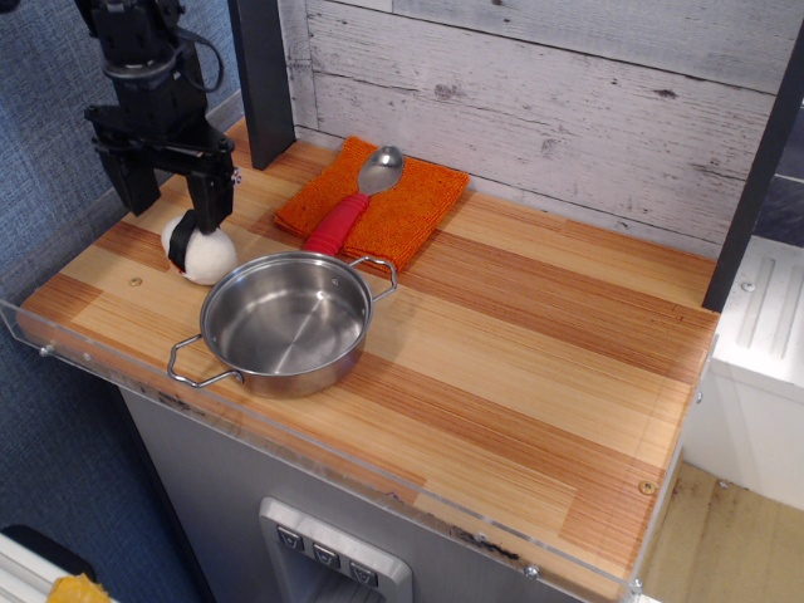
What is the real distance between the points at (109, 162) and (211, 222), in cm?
7.1
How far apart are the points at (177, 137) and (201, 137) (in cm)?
1.4
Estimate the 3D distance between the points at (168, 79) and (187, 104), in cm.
2.5
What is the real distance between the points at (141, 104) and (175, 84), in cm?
2.2
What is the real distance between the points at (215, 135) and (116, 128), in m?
0.061
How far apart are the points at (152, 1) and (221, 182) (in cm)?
10.5
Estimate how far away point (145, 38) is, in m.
0.399
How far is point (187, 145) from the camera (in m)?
0.438
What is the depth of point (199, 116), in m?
0.459
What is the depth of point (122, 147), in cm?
46.8
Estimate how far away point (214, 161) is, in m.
0.446
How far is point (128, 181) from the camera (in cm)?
48.0
